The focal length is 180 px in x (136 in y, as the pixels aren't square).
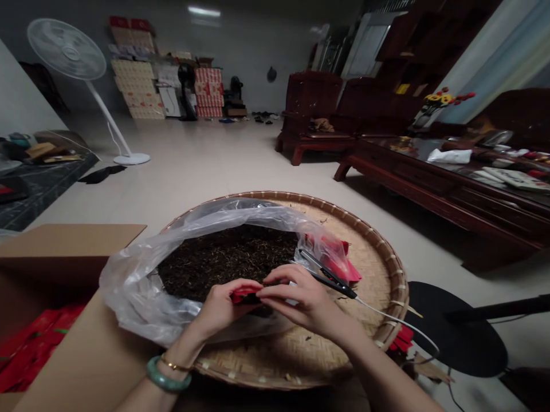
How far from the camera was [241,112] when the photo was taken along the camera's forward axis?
4.33 metres

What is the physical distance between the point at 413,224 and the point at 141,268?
1829mm

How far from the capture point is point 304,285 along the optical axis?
0.26 metres

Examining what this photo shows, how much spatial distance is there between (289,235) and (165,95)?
468.8cm

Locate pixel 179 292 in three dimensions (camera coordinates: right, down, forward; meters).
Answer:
(-0.196, 0.236, 0.349)

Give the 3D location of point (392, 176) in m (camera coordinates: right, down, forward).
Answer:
(0.830, -0.276, 1.359)

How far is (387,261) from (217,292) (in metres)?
0.48

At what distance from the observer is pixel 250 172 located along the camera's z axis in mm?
1872

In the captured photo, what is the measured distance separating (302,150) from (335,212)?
151.5cm

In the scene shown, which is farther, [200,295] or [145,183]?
[145,183]

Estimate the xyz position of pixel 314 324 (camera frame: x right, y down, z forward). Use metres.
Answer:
(0.049, 0.200, 0.233)

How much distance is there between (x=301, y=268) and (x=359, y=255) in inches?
14.86

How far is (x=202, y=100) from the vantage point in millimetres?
3882

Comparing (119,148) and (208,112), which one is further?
(208,112)

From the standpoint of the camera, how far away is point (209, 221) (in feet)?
1.32

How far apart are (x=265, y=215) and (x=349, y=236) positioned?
0.35m

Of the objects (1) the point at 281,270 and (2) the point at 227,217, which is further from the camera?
(2) the point at 227,217

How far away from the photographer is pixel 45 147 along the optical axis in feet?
4.17

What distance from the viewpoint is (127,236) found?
1.824ft

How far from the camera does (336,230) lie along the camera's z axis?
2.246 ft

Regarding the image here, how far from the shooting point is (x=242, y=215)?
0.44m

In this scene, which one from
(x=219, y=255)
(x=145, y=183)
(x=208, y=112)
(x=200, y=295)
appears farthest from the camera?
(x=208, y=112)

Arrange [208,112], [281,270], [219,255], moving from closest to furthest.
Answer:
[281,270]
[219,255]
[208,112]
